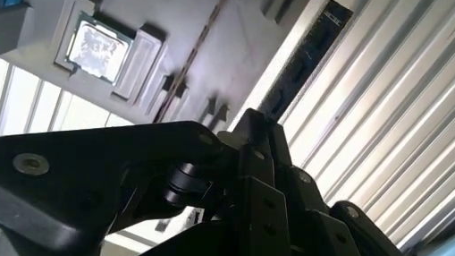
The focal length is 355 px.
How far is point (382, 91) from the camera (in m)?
0.275
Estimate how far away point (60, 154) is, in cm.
7.8
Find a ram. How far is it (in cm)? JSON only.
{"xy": [305, 64], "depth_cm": 13.7}
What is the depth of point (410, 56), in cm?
26.2
